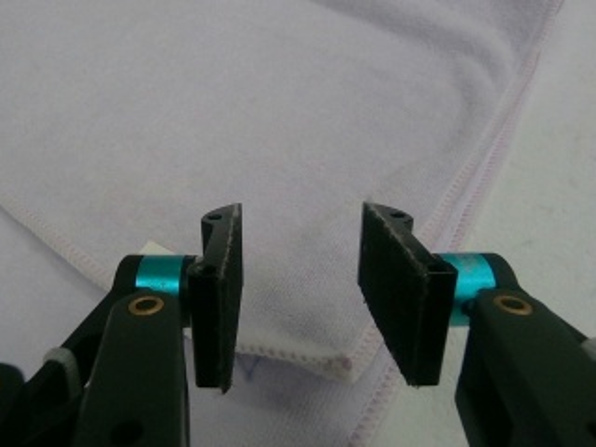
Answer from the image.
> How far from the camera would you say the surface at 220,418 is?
From the lens, the surface at 220,418 is about 4.8 inches away.
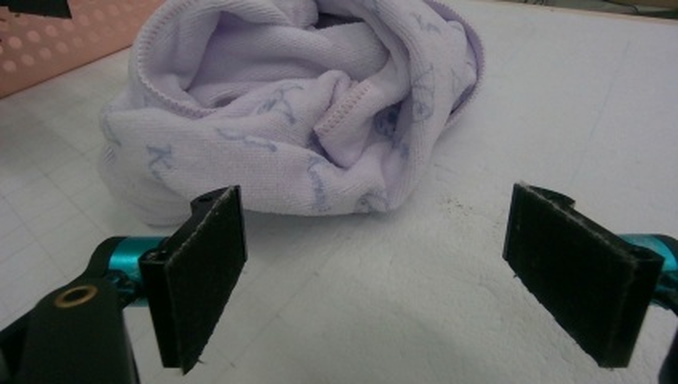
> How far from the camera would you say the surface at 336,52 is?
From the lens, the surface at 336,52 is about 7.1 inches away.
